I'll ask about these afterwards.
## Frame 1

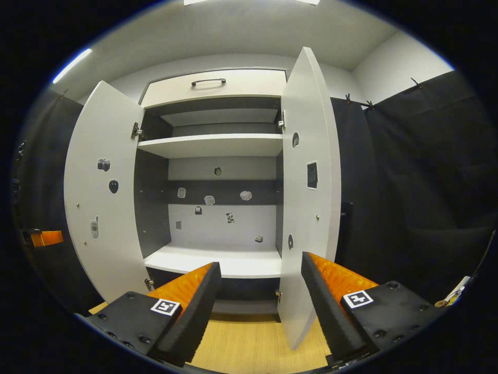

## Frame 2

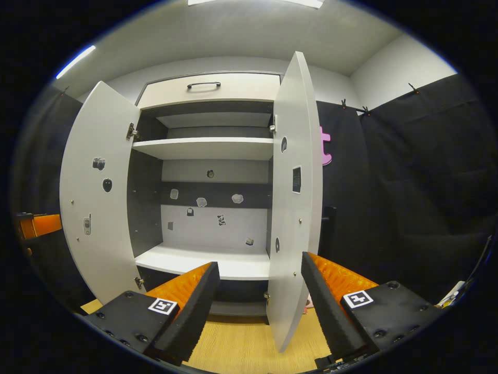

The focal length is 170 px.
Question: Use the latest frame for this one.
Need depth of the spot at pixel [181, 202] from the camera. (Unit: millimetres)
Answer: 784 mm

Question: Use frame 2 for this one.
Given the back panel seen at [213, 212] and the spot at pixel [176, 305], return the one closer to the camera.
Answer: the spot at pixel [176, 305]

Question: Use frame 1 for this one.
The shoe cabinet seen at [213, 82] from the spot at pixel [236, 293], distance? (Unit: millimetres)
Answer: 994 mm

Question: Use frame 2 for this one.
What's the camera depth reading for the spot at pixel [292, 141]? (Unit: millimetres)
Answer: 282 mm

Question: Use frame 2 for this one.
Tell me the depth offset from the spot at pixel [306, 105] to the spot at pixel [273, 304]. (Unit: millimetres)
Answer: 152 mm

